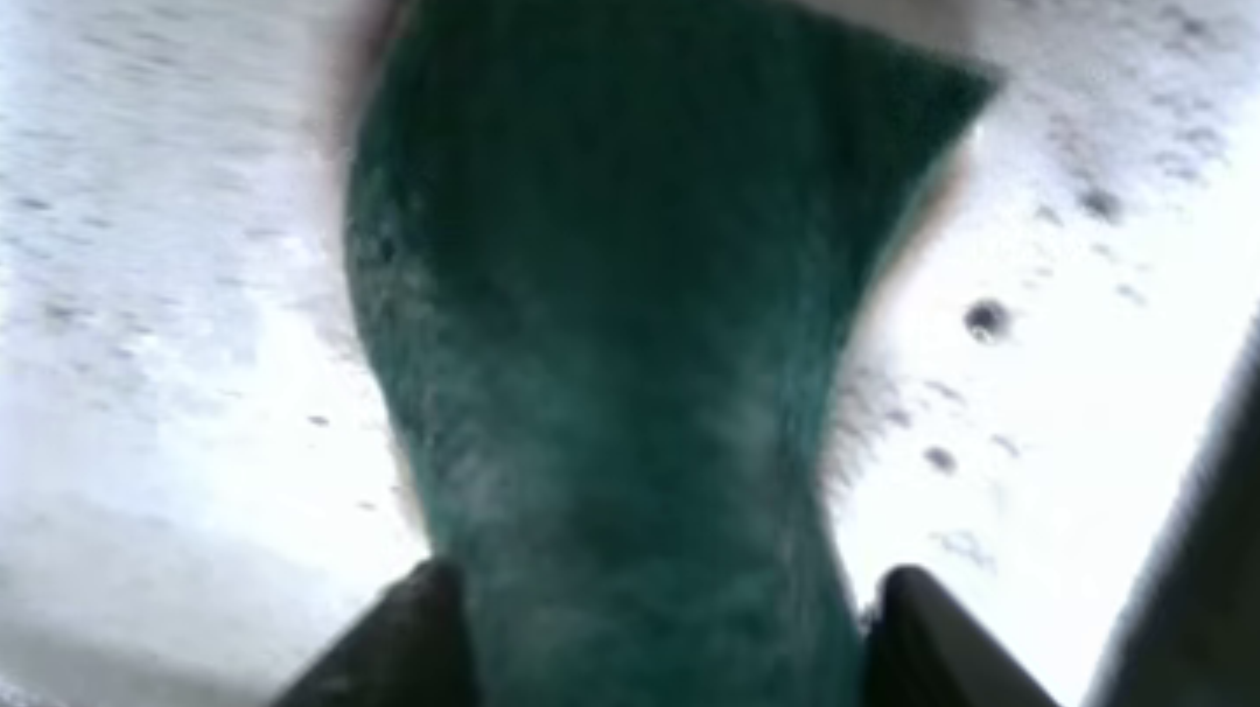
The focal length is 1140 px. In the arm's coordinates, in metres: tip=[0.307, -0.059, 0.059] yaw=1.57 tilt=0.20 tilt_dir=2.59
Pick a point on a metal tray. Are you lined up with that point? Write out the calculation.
Metal tray: at (173, 117)
Spot straight below the gripper: (658, 625)
Gap right in the image ≈ -0.053 m
Gap up in the image ≈ 0.032 m
Image right, in the arm's axes = (cos(yaw), sin(yaw)) = (cos(1.57), sin(1.57)) = (0.001, 1.000)
Image up, in the arm's axes = (-sin(yaw), cos(yaw)) = (-1.000, 0.001)
Move = gap right * image right + gap up * image up = -0.053 * (0.001, 1.000) + 0.032 * (-1.000, 0.001) = (-0.032, -0.053) m
Goal = tip + move = (0.307, -0.059) + (-0.032, -0.053) = (0.275, -0.112) m
Distance to move = sqrt((-0.032)^2 + (-0.053)^2) = 0.062 m
Lined up (within 0.02 m)? 0.062 >= 0.02, so no
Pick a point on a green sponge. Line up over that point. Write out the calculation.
Green sponge: at (631, 292)
Spot straight below the gripper: (658, 625)
Gap right in the image ≈ -0.001 m
Gap up in the image ≈ 0.021 m
Image right, in the arm's axes = (cos(yaw), sin(yaw)) = (cos(1.57), sin(1.57)) = (0.001, 1.000)
Image up, in the arm's axes = (-sin(yaw), cos(yaw)) = (-1.000, 0.001)
Move = gap right * image right + gap up * image up = -0.001 * (0.001, 1.000) + 0.021 * (-1.000, 0.001) = (-0.021, -0.001) m
Goal = tip + move = (0.307, -0.059) + (-0.021, -0.001) = (0.286, -0.060) m
Distance to move = sqrt((-0.021)^2 + (-0.001)^2) = 0.021 m
Lined up to begin with (within 0.02 m)? 0.021 >= 0.02, so no
